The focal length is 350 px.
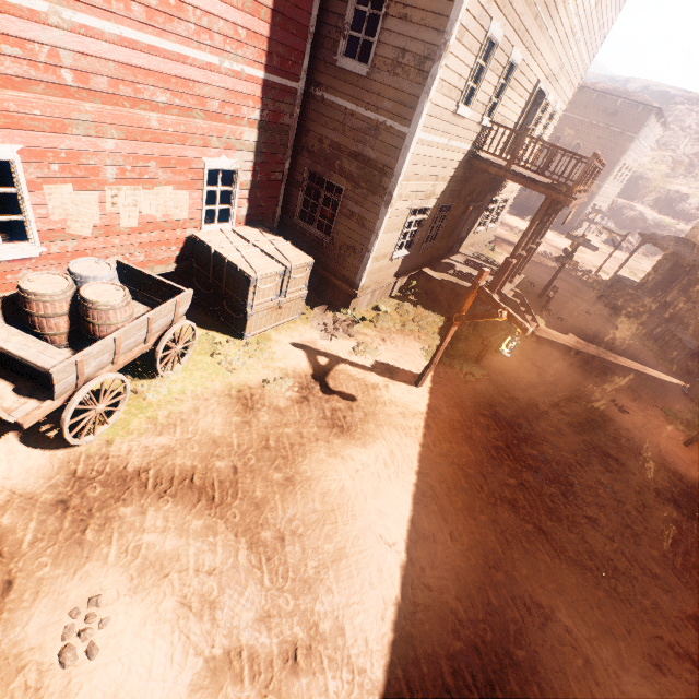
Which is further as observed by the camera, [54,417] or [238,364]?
[238,364]

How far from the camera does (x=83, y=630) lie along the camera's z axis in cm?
383

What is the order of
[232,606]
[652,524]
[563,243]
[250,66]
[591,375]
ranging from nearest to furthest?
[232,606] < [250,66] < [652,524] < [591,375] < [563,243]

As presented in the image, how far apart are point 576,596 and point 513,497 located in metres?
1.78

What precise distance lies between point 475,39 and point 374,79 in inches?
87.4

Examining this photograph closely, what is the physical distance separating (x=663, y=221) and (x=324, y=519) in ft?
190

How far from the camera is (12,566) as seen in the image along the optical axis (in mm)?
4109

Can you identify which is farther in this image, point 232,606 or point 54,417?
point 54,417

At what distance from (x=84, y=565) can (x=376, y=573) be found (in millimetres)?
3854

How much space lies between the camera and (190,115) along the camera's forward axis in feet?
21.7

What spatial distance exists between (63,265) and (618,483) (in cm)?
1294

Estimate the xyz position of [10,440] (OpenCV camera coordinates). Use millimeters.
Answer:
(-4980, 1339, 5133)

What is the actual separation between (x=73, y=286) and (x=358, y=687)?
260 inches

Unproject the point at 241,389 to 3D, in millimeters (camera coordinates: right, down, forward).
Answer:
(-2222, 823, 7219)

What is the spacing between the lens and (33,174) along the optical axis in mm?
5340

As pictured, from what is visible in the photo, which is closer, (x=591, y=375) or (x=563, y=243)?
(x=591, y=375)

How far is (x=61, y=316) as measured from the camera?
510 centimetres

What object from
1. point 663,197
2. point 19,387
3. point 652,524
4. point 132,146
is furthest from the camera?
point 663,197

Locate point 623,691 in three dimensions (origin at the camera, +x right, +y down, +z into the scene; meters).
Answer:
(3.96, 4.96, 5.06)

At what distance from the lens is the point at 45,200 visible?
18.5 feet

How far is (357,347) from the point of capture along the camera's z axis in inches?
372

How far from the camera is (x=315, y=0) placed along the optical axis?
7.20 meters

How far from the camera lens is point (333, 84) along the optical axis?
8.22 metres
